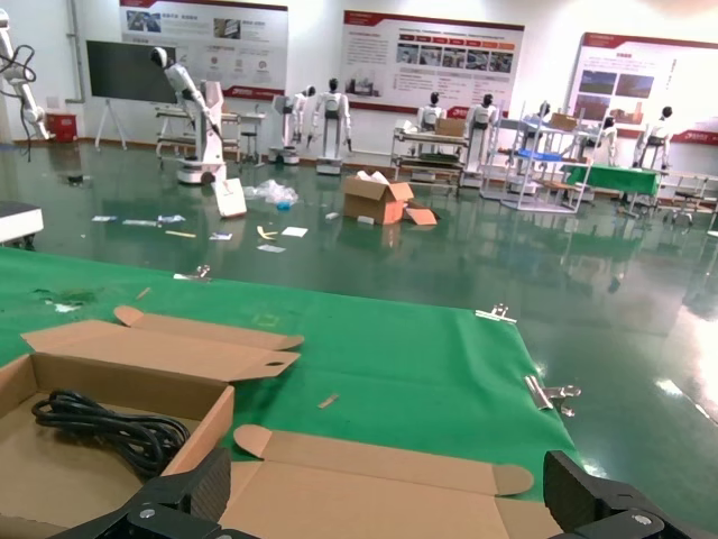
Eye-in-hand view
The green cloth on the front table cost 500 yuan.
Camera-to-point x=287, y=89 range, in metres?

6.45

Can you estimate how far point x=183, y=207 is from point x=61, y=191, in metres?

1.28

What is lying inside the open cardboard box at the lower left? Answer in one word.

Cable

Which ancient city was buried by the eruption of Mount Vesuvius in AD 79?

Pompeii was buried by the eruption of Mount Vesuvius in AD 79.

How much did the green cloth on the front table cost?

The green cloth cost 500 yuan.

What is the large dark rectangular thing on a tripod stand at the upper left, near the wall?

A black screen

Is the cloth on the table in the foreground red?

No, the cloth is green.

